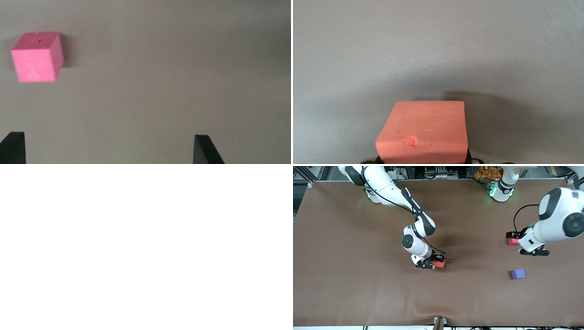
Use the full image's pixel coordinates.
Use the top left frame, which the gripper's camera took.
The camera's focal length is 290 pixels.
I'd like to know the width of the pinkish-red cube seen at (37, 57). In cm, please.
8.3
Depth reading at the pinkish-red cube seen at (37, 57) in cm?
43.8
